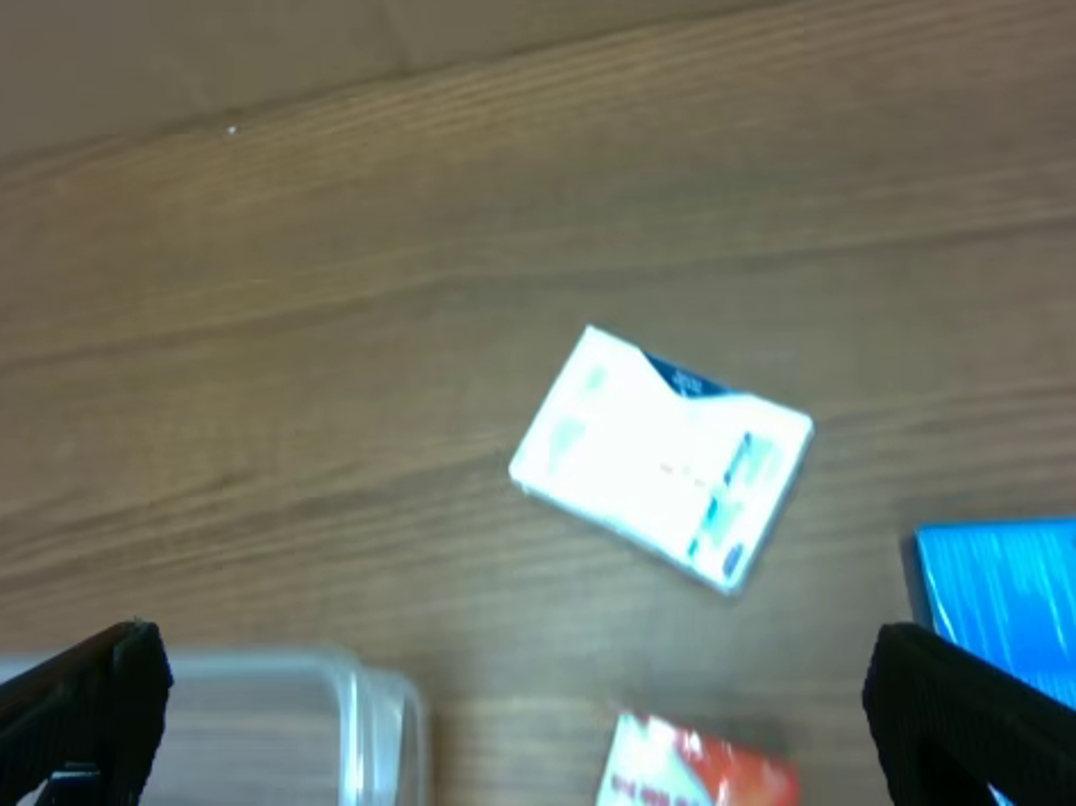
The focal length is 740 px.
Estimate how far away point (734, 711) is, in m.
0.31
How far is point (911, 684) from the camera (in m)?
0.08
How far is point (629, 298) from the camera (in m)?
0.39
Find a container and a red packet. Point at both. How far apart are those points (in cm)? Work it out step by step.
Container: pixel (293, 725), depth: about 35.0 cm
Red packet: pixel (677, 768), depth: about 28.4 cm
Difference across the image: about 16.8 cm
Depth difference = 35.0 - 28.4 = 6.6 cm
Distance = sqrt(difference across the image^2 + depth difference^2) = sqrt(16.8^2 + 6.6^2) = 18.0 cm
